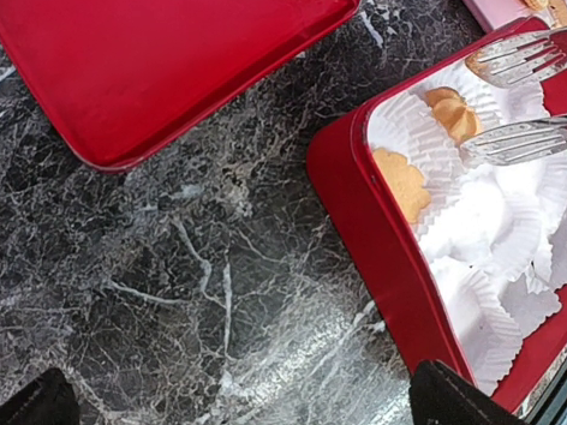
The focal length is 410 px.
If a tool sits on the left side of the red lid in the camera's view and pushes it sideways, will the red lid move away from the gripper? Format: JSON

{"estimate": "no"}

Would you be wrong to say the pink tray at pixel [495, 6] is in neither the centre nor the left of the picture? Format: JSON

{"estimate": "no"}

